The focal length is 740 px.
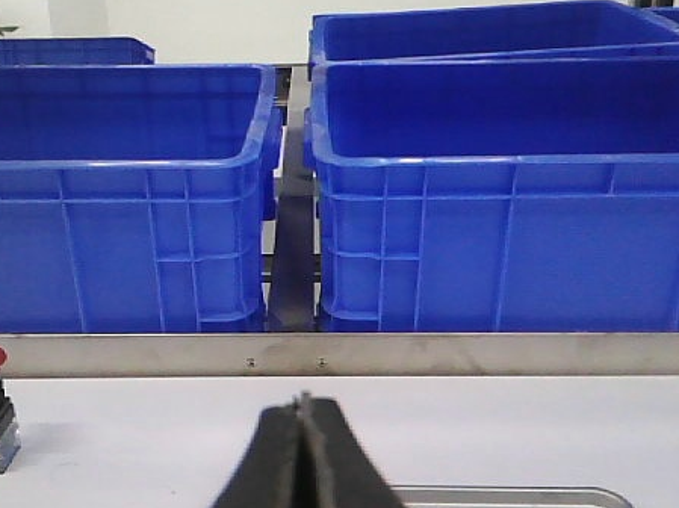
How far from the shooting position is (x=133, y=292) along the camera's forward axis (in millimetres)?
575

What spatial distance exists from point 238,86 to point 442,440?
46.3cm

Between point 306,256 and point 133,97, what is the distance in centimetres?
28.1

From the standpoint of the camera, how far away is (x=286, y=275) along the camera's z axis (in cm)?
66.8

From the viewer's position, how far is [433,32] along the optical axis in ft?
3.501

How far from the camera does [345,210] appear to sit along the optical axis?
54.7 cm

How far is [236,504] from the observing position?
8.3 centimetres

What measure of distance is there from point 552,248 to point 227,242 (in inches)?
9.51

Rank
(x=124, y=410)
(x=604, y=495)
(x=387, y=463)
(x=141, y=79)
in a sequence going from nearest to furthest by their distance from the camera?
(x=604, y=495)
(x=387, y=463)
(x=124, y=410)
(x=141, y=79)

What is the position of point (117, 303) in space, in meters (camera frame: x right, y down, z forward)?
(-0.176, 0.039, 0.579)

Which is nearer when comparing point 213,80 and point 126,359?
point 126,359

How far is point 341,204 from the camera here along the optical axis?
0.544m

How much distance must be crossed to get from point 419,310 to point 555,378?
116 millimetres

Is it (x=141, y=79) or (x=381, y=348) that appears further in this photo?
(x=141, y=79)

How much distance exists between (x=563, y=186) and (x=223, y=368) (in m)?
0.291

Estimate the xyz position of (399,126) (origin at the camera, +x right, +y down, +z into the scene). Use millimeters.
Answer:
(66, -140, 824)

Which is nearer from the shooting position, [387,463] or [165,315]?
[387,463]

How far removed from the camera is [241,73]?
798mm

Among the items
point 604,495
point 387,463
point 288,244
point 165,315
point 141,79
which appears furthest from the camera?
point 141,79

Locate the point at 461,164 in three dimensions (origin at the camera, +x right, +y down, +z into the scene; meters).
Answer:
(0.085, -0.063, 0.530)

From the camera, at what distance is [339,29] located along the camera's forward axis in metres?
1.062

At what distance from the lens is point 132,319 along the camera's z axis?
0.587m

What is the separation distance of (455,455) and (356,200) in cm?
18.8
